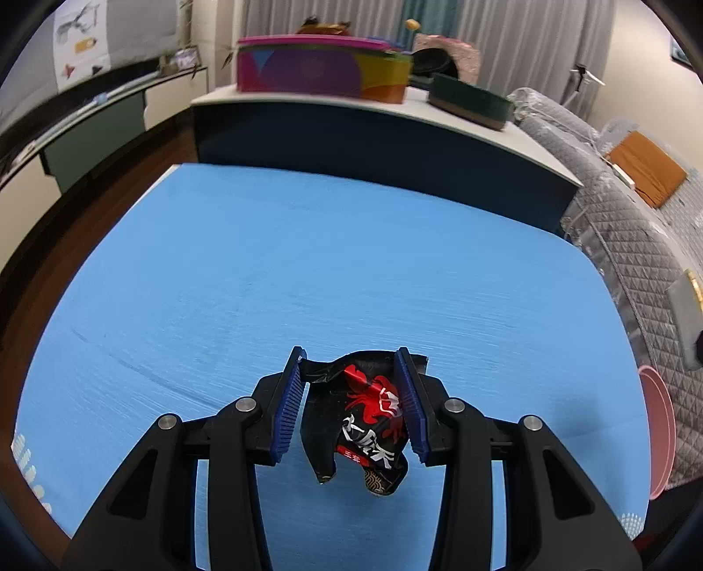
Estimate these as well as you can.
distance camera the point at (223,75)
In cm, please. Just the number.
120.4
How far is the point at (165,145) from where the picture was taken? In cm, please. Just the number.
114.8
What's the z-distance of the point at (275,236) from the camera? In cm, please. Just the number.
24.6
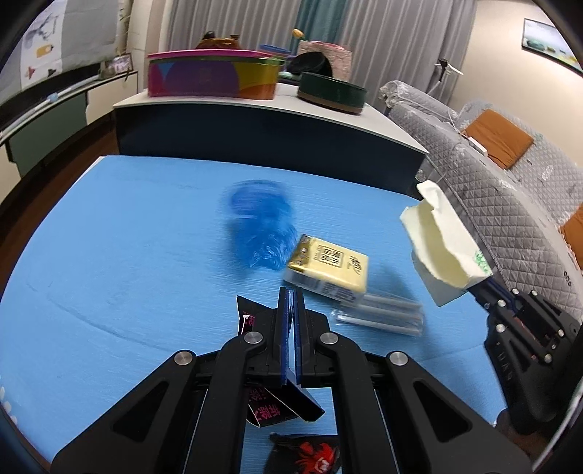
distance camera the point at (381,345)
In cm, please. Just the number.
18.2
How far is the point at (375,259) from where the picture was taken? In cm, please. Just the number.
25.9
What's the z-distance of the point at (346,185) from the camera? In cm, please. Just the number.
36.8
